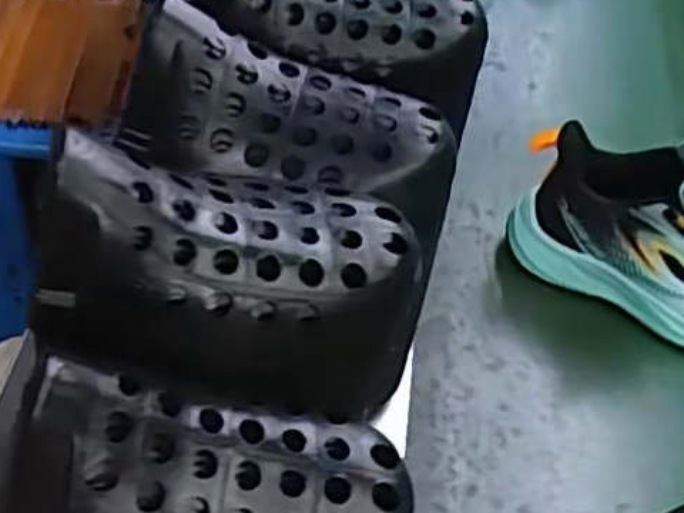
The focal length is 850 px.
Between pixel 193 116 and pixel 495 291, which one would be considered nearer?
pixel 193 116

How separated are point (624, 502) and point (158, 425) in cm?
35.3

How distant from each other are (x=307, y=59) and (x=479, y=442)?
249mm

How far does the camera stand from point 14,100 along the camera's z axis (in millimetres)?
1020

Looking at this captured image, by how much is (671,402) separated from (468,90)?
9.61 inches

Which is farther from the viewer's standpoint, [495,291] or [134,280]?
[495,291]

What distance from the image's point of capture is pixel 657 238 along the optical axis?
571 millimetres

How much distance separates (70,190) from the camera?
244 mm

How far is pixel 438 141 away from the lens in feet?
1.323

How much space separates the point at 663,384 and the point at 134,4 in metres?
0.768

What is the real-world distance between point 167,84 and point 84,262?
0.517 ft

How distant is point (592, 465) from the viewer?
52.3 cm

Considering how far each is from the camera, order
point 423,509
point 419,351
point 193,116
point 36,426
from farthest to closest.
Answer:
point 419,351 > point 423,509 > point 193,116 > point 36,426

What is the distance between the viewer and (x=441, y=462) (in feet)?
1.659

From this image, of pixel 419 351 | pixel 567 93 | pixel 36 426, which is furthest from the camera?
pixel 567 93

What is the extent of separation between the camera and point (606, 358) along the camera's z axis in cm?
59.0

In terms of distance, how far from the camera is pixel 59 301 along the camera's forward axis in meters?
0.261

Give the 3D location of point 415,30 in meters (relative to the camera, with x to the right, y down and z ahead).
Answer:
(0.035, -0.112, 0.448)

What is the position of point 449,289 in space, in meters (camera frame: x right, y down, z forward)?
(0.073, 0.024, 0.602)

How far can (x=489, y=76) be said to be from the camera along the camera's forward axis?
2.639 feet

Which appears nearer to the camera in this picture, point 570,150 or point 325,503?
point 325,503

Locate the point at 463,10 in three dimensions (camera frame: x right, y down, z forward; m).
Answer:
(0.062, -0.126, 0.469)

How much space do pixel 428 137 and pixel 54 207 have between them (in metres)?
0.203
